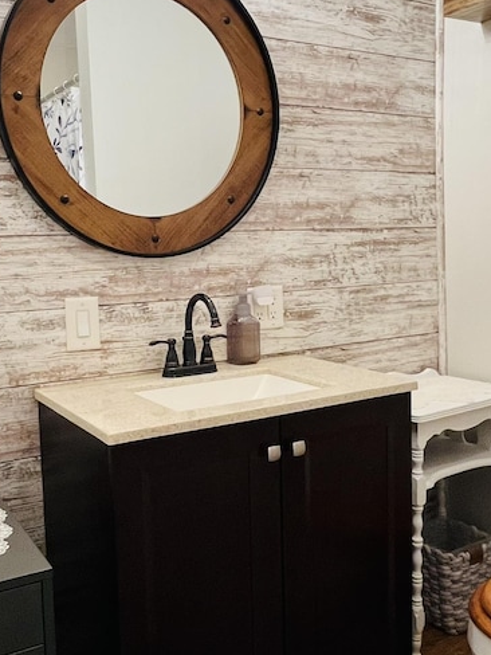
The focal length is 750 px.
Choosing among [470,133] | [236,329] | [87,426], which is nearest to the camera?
[87,426]

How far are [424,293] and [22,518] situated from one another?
150 cm

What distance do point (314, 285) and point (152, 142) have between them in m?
0.68

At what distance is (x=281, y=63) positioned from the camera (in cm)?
218

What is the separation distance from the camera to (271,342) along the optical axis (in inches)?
88.2

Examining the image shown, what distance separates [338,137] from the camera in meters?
2.33

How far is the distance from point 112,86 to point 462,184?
1232 millimetres

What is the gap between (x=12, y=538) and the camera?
53.8 inches

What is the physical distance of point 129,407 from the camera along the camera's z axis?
161 cm

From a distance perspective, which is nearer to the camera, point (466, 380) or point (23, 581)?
point (23, 581)

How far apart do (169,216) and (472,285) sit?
3.61 ft

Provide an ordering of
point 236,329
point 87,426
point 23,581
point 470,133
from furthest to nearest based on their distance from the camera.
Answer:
point 470,133
point 236,329
point 87,426
point 23,581

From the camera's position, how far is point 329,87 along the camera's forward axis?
7.50ft

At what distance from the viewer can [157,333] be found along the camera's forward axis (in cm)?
204

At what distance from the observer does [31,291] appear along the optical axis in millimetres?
1845

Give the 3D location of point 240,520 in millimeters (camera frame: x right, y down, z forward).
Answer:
(-11, 411, 1603)

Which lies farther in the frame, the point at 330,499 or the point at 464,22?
the point at 464,22

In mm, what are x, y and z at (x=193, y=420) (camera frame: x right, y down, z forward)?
(-104, 186, 1491)

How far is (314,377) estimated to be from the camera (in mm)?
1938

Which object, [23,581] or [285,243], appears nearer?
[23,581]

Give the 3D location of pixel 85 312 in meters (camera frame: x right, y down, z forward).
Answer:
(-0.42, -0.04, 1.92)

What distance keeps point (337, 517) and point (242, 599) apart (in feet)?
0.98

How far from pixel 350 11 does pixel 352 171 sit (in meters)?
0.49
